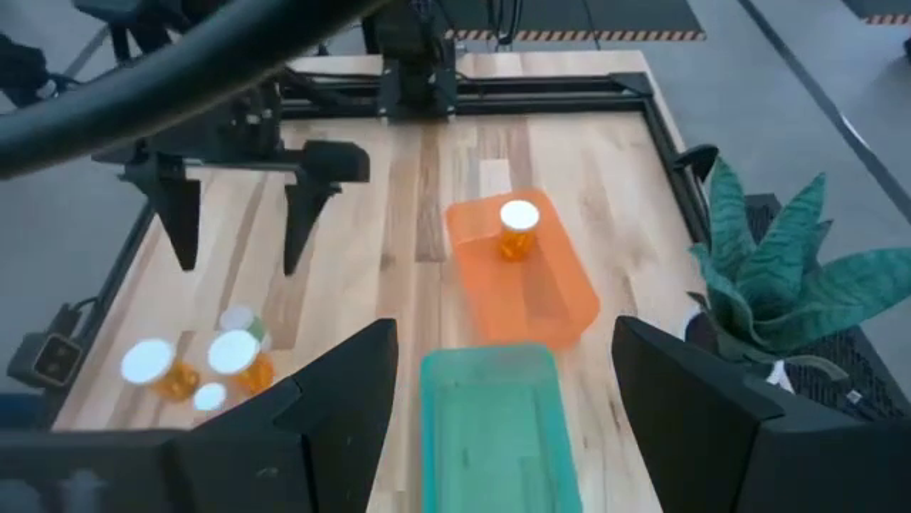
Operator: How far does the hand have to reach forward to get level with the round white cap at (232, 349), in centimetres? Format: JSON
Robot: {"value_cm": 28.5}
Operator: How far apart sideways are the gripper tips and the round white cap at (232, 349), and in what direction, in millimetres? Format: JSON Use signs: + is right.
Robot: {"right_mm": -231}
